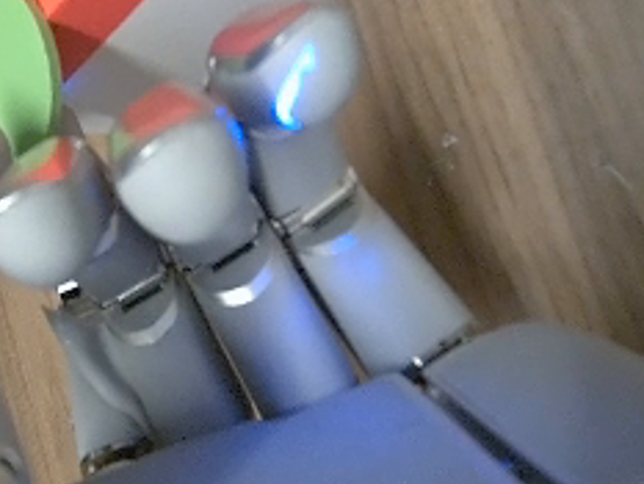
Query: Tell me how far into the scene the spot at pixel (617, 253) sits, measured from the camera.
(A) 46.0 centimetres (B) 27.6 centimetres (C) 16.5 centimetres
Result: C
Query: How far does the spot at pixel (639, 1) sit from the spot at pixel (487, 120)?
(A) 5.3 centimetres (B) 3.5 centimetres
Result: B
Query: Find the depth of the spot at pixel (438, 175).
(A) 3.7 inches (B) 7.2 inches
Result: B
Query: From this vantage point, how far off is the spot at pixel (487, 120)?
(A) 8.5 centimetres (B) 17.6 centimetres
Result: B
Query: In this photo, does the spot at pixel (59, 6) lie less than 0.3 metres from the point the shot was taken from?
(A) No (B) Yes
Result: B
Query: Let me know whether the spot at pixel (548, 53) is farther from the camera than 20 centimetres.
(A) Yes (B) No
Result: B
